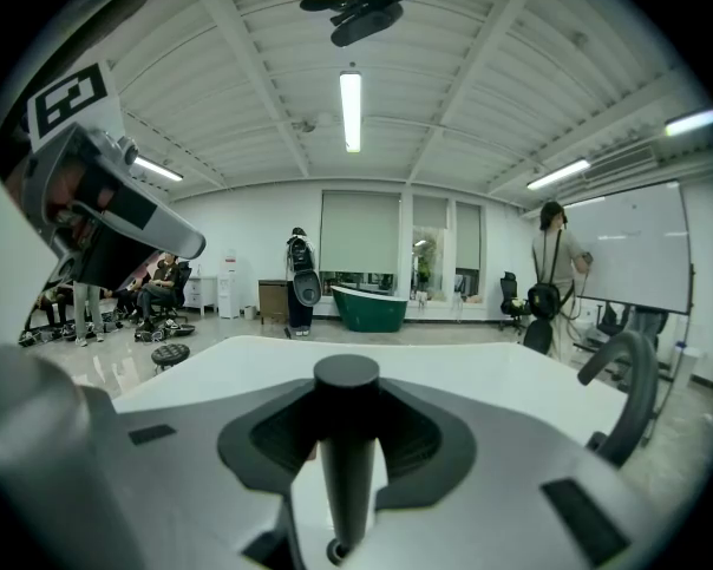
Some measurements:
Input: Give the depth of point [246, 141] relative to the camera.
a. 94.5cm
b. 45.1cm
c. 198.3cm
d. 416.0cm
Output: c.
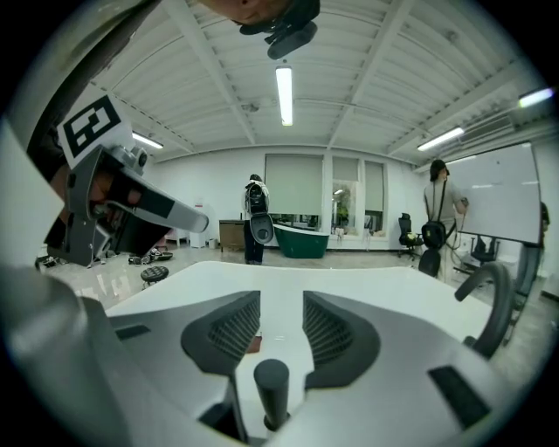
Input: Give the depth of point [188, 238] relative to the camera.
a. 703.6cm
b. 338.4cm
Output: b.
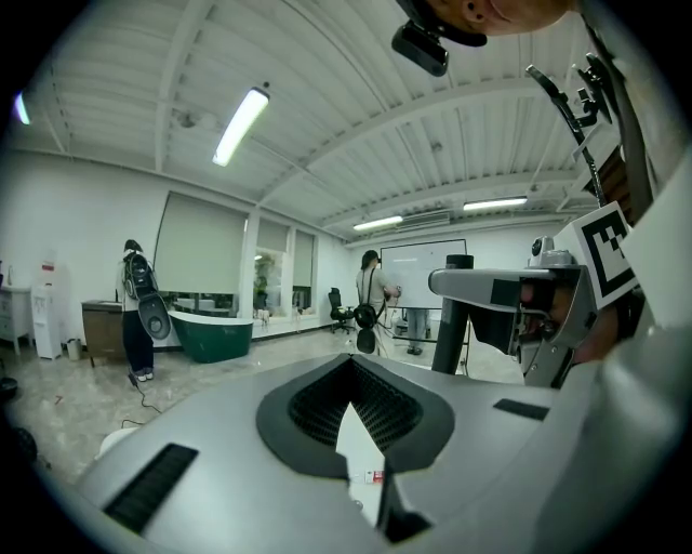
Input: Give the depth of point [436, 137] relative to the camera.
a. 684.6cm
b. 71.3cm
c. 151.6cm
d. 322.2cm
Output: c.
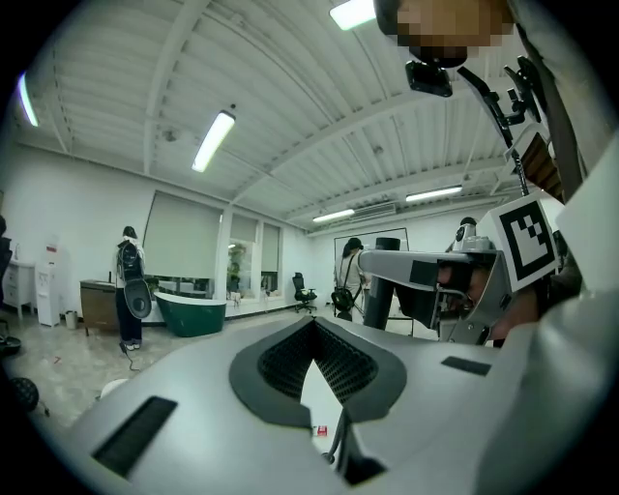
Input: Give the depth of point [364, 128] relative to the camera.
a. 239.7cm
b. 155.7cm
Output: b.
